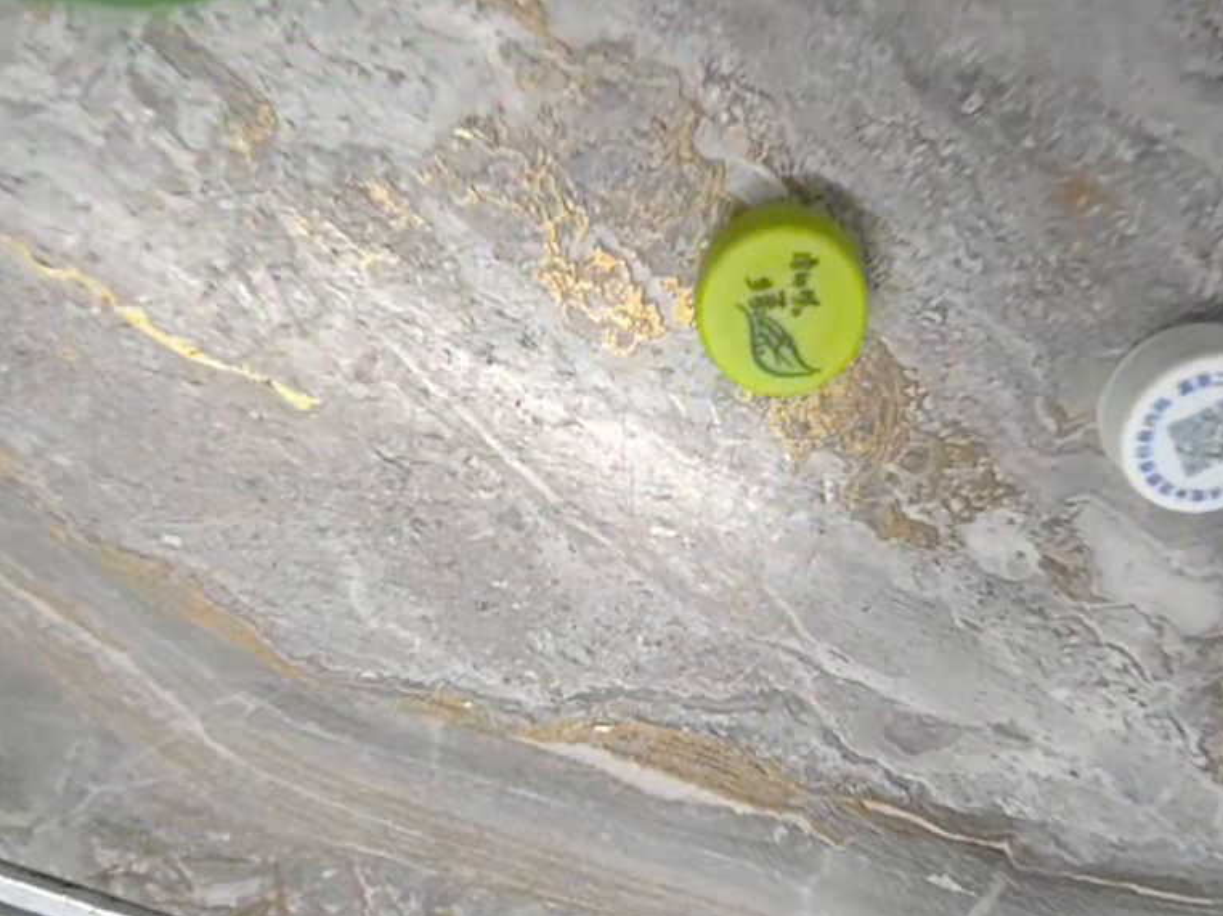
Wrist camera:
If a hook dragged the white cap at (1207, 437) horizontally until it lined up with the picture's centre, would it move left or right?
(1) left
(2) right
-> 1
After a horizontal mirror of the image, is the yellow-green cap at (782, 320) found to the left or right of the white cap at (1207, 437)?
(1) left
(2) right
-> 2
